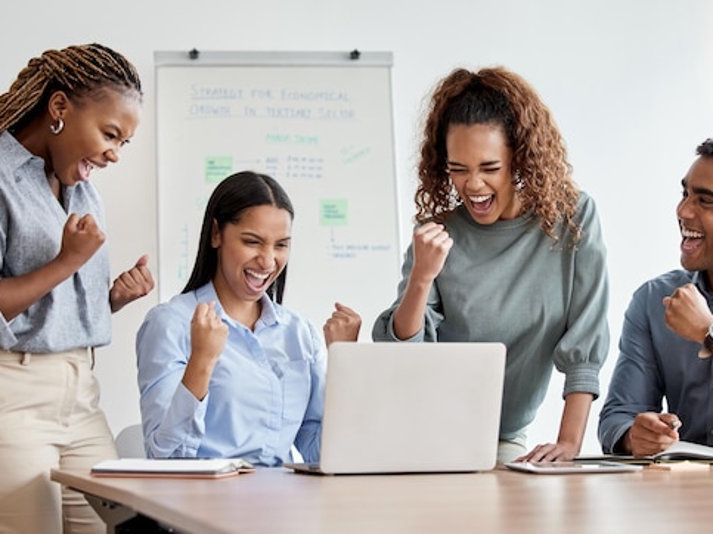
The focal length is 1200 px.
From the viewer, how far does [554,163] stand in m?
2.56

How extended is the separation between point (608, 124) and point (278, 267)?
219 cm

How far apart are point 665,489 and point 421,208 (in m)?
1.17

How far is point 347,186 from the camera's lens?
13.5 ft

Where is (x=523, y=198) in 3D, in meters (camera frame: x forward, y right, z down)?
(2.56, 0.36, -0.15)

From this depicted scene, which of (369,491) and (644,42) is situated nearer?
(369,491)

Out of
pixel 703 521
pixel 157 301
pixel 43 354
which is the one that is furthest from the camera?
pixel 157 301

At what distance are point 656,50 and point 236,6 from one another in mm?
1582

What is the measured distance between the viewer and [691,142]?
4.49 meters

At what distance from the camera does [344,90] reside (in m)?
4.17

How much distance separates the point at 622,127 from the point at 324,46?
1158mm

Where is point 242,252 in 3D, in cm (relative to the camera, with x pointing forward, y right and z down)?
(260, -25, -3)

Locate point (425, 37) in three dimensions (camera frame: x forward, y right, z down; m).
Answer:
(4.31, 0.25, -0.83)

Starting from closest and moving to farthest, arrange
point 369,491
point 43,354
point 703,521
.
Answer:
point 703,521 → point 369,491 → point 43,354

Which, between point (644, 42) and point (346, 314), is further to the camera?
point (644, 42)

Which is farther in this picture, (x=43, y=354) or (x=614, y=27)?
(x=614, y=27)

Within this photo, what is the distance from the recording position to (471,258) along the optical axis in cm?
257

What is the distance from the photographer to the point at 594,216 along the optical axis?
2.56 m

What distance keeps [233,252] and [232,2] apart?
1833mm

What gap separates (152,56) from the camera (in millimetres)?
4113

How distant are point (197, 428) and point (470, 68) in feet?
8.07

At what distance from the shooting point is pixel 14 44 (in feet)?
13.4

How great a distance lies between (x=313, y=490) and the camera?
1.72 meters
